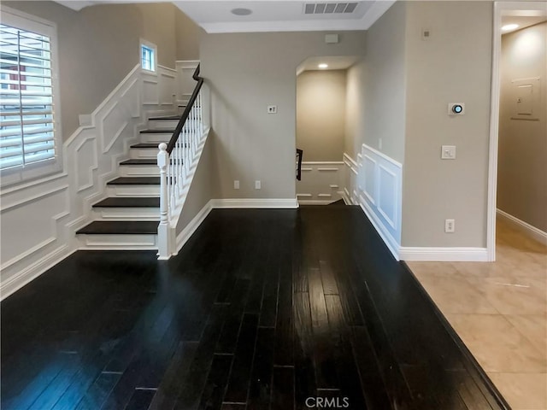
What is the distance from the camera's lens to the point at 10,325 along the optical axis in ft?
10.0

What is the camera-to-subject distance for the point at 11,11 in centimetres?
350

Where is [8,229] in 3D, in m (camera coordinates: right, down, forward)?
(-2.10, 0.19, 3.55)

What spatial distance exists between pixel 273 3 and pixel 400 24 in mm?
1514

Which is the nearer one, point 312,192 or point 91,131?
point 91,131

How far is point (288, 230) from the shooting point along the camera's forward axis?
5.41m

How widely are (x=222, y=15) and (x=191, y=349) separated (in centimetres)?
433

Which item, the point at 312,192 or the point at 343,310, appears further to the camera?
the point at 312,192

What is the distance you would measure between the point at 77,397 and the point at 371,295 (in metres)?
2.17

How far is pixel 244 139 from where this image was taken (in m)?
6.49

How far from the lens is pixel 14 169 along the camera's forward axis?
3.62 metres

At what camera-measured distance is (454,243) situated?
4328 mm

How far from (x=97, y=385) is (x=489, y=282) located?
3.12m

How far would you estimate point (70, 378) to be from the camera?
2.44m

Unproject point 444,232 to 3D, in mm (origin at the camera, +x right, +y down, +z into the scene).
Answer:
(1637, 267, 4320)

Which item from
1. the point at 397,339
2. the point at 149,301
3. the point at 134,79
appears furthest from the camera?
the point at 134,79

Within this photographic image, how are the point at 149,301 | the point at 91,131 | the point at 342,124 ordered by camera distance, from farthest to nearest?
the point at 342,124 → the point at 91,131 → the point at 149,301

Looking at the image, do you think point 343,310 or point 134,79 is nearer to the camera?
point 343,310

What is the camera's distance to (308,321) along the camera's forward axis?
10.1 ft

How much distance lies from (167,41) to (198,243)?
13.9 ft

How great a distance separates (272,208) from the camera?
6566 mm

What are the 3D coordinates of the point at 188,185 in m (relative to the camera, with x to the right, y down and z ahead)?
(-1.00, -0.23, 5.28)

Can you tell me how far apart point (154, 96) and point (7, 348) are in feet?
16.0
